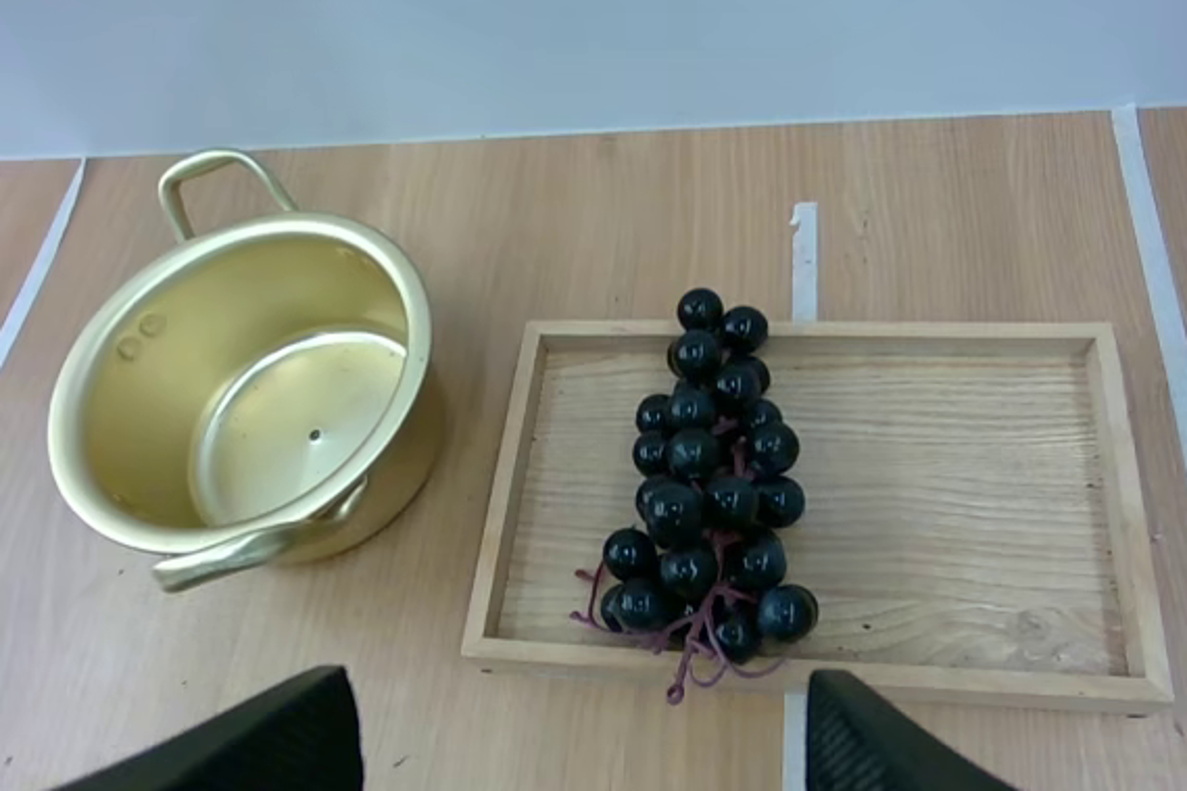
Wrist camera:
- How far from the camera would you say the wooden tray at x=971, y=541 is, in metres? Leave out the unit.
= 0.327
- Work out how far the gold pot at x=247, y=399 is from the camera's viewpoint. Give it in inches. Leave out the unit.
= 16.2
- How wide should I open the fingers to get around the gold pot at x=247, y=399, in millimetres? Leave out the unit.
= 159
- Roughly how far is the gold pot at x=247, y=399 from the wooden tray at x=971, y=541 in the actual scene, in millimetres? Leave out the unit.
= 353
